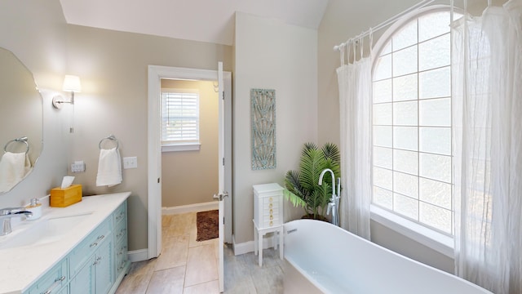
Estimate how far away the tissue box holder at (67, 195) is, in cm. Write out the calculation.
Endpoints: (49, 199), (82, 193)
True size: about 29.0 cm
Apparent size = sqrt((82 - 49)^2 + (199 - 193)^2) = 34 px
Focal length: about 200 px
Distance from the camera = focal length * true size / apparent size = 200 * 29.0 / 34 = 170.6 cm
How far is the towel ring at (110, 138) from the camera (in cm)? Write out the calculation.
Endpoints: (98, 144), (119, 144)
True size: about 22.3 cm
Apparent size = 119 - 98 = 21 px
Distance from the camera = focal length * true size / apparent size = 200 * 22.3 / 21 = 212.4 cm
